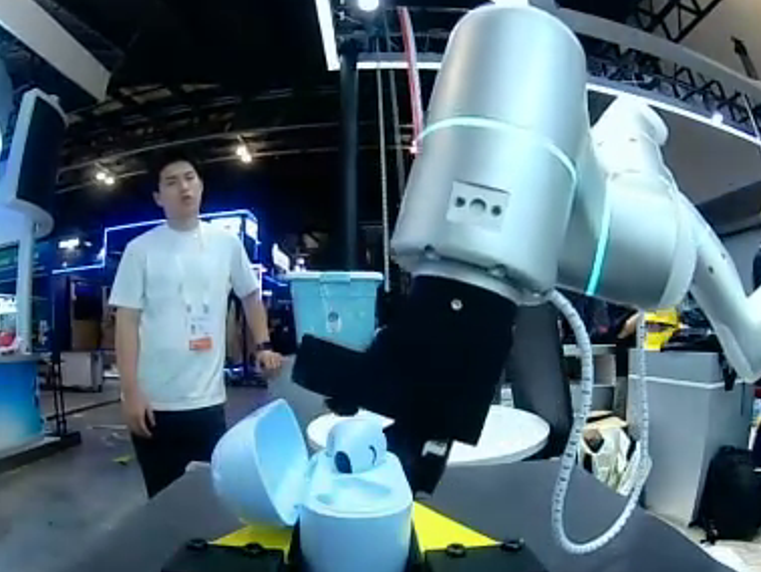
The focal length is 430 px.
The earbud has a width of 14 millimetres.
The earbud appears at a camera distance of 96 millimetres.
